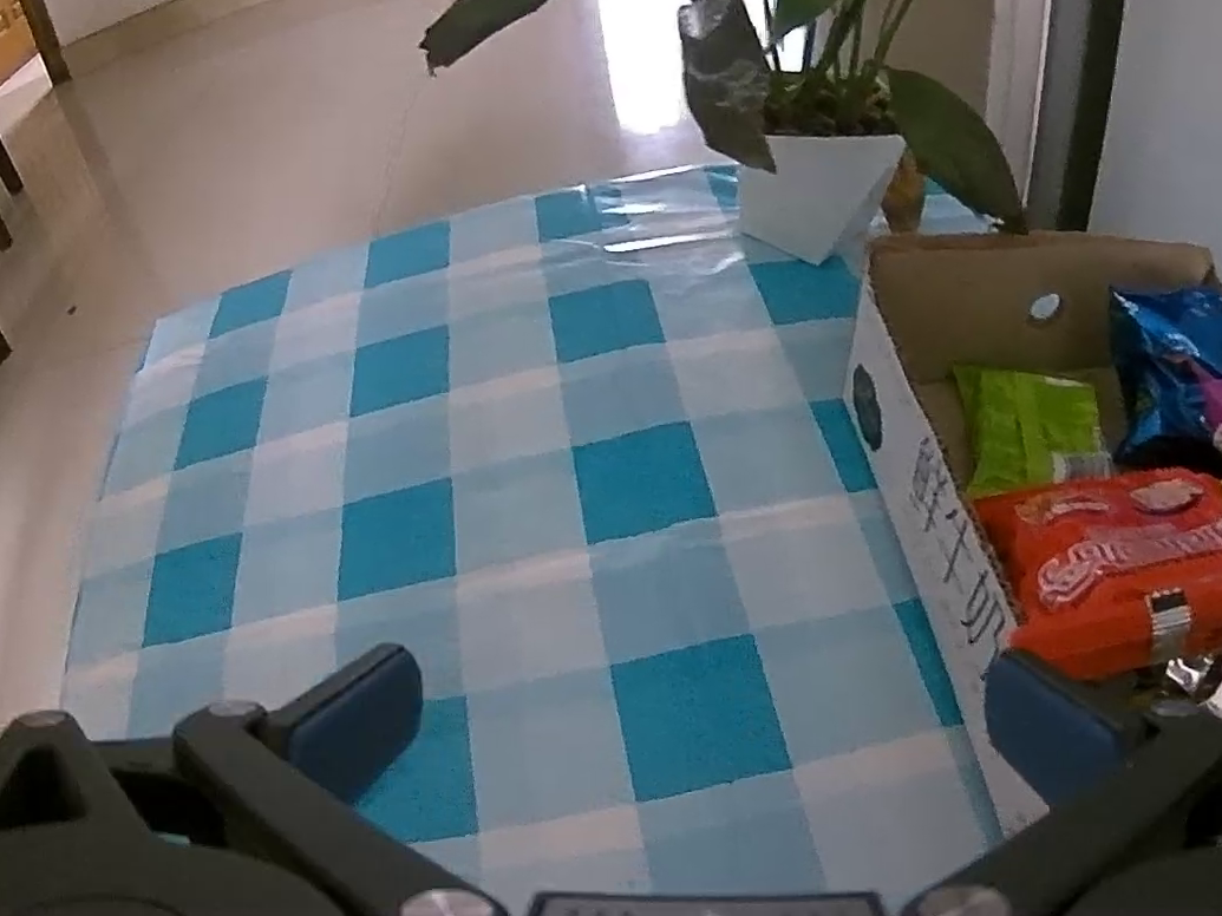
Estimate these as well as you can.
Q: If a hook dragged the white pot at x=823, y=188 horizontally until it lined up with the picture's centre, would it move right or left?
A. right
B. left
A: B
Q: If this photo were mirrored side-to-side, on which side of centre would the dark blue packet at x=1177, y=338 be: right or left?
A. right
B. left
A: B
